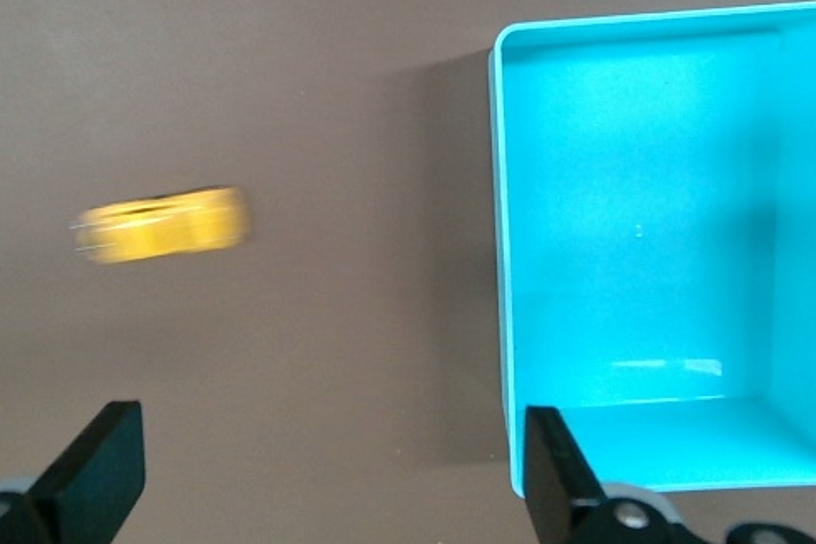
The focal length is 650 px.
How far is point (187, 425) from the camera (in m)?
0.550
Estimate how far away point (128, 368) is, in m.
0.542
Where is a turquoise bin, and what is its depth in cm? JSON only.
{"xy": [692, 156], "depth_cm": 49.8}
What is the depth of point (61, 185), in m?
0.518
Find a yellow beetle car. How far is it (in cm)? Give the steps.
Location: (207, 219)
Edges: (75, 238), (247, 213)
Size in pixels = √((247 - 75)² + (238 - 213)²) = 174 px
Physical size ≈ 14.2 cm
Distance = focal length · physical size / size in pixels = 650 · 14.2 / 174 = 53.0 cm
